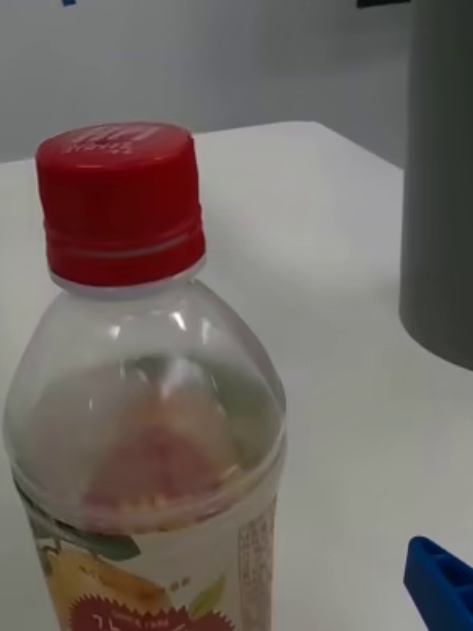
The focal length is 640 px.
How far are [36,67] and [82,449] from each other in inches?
64.73

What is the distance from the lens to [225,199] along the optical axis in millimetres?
696

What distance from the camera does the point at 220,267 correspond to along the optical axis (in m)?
0.555

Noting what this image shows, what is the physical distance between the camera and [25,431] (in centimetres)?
12.8

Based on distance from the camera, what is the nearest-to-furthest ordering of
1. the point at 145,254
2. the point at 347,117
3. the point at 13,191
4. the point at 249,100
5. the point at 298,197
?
the point at 145,254 → the point at 298,197 → the point at 13,191 → the point at 249,100 → the point at 347,117

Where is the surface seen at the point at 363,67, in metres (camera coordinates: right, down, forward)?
(0.351, -0.694, 1.906)

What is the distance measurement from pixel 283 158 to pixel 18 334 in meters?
0.457

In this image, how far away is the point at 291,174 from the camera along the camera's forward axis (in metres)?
0.754

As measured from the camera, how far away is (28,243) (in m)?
0.611

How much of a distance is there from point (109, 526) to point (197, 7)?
1.728 metres

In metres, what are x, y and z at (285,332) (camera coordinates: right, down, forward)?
(0.034, 0.013, 0.462)

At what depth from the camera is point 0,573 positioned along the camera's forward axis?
275 millimetres

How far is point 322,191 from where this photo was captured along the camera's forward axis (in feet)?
2.307

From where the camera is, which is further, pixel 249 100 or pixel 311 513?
pixel 249 100

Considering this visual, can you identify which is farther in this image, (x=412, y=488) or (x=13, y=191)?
(x=13, y=191)

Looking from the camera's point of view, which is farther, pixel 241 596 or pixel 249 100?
pixel 249 100

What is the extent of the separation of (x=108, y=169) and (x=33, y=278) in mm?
461

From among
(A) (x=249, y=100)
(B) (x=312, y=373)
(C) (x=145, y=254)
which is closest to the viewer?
(C) (x=145, y=254)

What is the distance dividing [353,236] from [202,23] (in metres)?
1.280

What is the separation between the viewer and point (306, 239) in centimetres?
60.0

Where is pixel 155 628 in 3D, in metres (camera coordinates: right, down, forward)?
(-0.019, 0.073, 0.142)

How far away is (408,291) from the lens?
450mm

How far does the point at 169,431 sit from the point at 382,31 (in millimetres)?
1969
